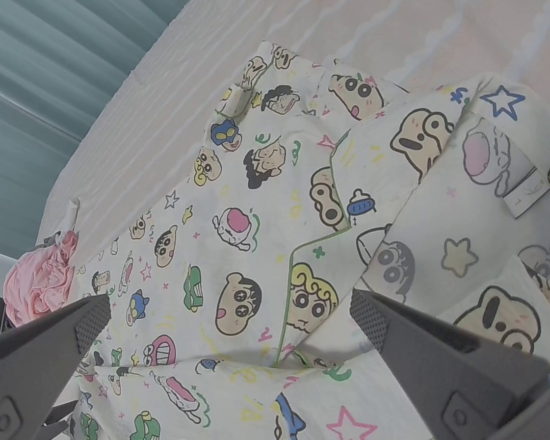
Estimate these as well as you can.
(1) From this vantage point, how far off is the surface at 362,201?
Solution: approximately 172 millimetres
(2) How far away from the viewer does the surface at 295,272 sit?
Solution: approximately 177 millimetres
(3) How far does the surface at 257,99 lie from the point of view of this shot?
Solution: approximately 281 millimetres
